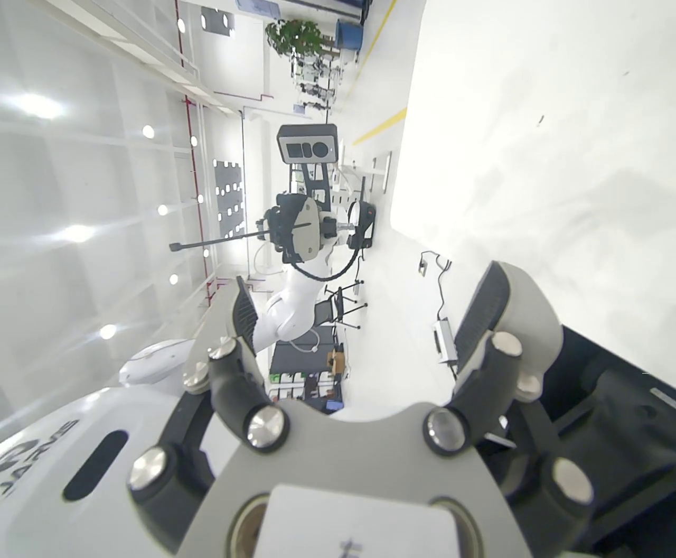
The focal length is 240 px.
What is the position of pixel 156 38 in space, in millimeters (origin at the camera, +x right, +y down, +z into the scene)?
(-4280, -4723, 4969)

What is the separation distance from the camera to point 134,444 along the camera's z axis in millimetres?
290

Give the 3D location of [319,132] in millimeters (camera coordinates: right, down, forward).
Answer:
(-42, -140, 255)

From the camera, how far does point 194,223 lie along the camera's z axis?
7.00 metres

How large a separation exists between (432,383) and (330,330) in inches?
131.53

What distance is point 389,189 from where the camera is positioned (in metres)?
2.77

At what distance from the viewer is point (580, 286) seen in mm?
228

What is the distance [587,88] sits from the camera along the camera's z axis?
0.761 feet

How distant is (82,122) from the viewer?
167.14 inches

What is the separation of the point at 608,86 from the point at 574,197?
9.9cm

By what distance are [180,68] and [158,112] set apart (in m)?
1.33

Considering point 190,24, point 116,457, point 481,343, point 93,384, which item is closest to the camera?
point 481,343

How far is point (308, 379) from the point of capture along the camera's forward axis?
4593mm

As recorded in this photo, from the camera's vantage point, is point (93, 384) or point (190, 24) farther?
point (190, 24)

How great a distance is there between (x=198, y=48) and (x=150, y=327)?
6919 millimetres

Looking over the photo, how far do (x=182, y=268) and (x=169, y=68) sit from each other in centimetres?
466.8

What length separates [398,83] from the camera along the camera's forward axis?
261.1 cm

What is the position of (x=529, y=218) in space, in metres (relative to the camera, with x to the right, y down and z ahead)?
(0.207, -0.051, 0.283)

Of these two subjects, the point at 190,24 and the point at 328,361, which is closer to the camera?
the point at 328,361

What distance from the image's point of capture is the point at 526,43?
30.3 cm

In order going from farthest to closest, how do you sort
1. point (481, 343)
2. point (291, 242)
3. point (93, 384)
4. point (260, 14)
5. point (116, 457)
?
point (93, 384), point (260, 14), point (116, 457), point (291, 242), point (481, 343)

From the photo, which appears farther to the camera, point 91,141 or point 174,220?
point 174,220

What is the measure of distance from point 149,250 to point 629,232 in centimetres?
744.6
